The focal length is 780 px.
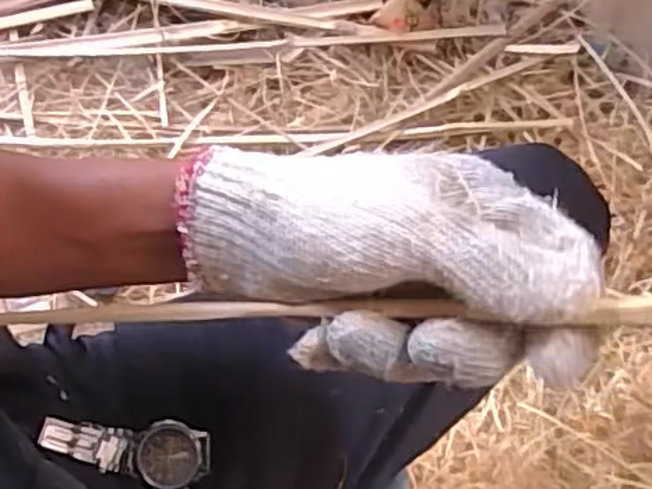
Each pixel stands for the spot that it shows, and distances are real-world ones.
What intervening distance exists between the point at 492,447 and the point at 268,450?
0.420 metres

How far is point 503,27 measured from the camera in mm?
1070

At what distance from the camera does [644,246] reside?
919 mm

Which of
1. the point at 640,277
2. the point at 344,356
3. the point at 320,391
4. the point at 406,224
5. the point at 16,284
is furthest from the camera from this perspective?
the point at 640,277

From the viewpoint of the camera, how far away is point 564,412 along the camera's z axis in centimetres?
83.6

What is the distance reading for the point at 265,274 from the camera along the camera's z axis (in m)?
0.288

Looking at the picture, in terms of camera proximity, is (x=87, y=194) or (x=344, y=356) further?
(x=87, y=194)

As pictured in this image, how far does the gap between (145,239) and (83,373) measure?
189 mm

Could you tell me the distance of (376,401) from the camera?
45.2cm

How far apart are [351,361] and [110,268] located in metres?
0.124

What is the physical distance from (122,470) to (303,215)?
10.03 inches

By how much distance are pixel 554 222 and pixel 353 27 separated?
32.35 inches

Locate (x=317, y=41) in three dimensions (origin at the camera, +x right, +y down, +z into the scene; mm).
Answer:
(-11, -267, 1026)

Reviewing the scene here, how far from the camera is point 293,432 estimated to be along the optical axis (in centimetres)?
44.8

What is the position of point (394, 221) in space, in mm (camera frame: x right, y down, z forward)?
(21, -7, 252)

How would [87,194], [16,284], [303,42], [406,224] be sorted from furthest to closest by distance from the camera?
[303,42] > [16,284] > [87,194] > [406,224]

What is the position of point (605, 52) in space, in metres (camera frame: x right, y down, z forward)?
(0.362, -0.251, 1.056)

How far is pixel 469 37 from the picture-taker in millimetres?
1058

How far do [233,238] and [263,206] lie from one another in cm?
2.0

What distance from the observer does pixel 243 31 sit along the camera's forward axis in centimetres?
101.9

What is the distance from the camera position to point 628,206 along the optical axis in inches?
37.39

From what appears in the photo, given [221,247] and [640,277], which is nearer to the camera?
[221,247]

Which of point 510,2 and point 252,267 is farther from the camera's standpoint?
point 510,2
